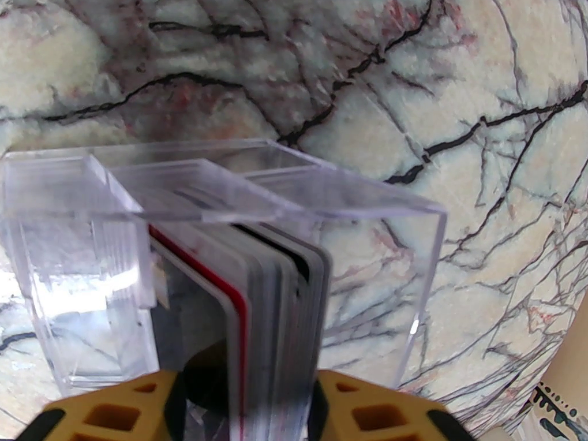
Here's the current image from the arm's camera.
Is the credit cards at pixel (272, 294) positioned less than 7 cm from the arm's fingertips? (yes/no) Yes
